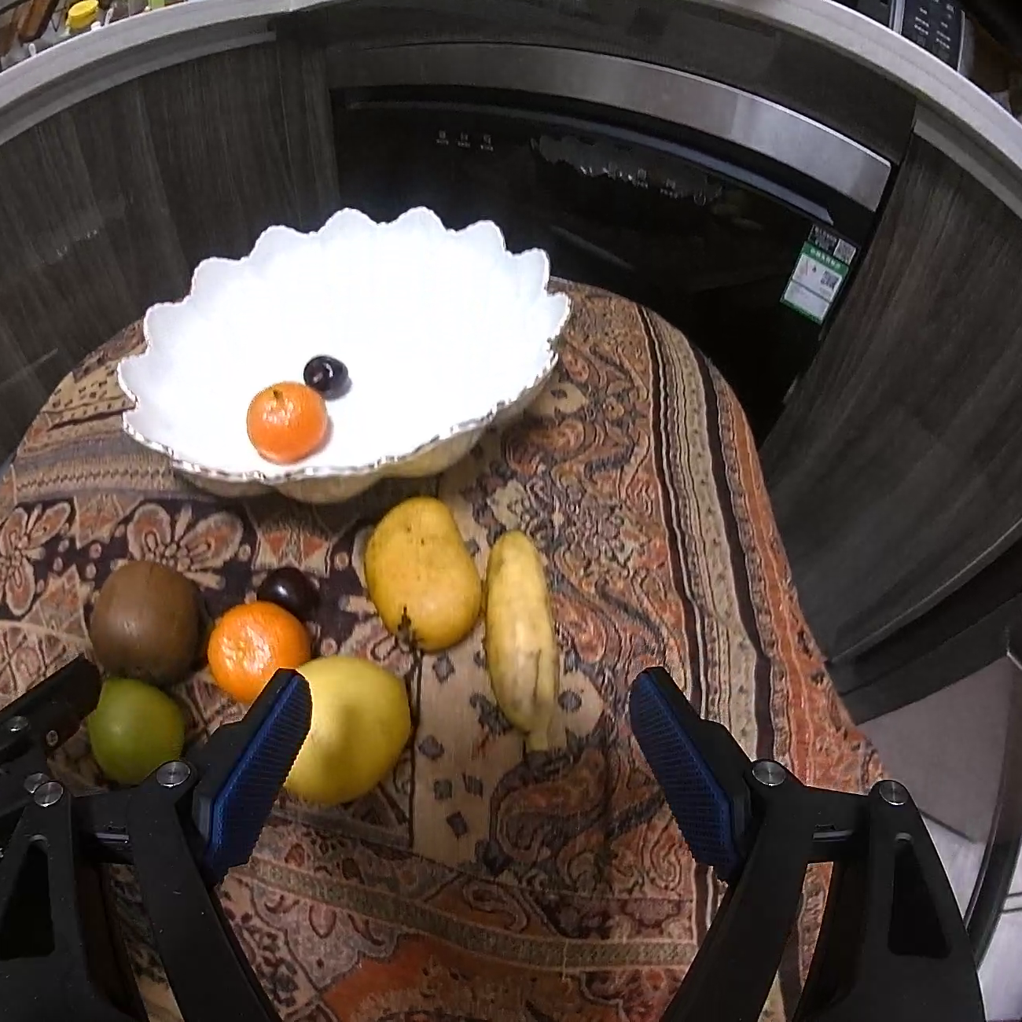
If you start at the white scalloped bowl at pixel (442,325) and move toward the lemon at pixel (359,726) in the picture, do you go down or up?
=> down
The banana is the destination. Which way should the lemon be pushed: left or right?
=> right
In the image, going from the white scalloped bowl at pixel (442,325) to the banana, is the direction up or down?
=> down
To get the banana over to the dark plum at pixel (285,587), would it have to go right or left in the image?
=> left
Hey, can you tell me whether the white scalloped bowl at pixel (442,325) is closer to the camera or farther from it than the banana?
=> farther
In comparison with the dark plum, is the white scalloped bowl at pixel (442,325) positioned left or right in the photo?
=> right
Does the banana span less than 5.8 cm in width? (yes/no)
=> yes
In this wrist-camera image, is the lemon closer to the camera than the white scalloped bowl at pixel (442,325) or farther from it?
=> closer
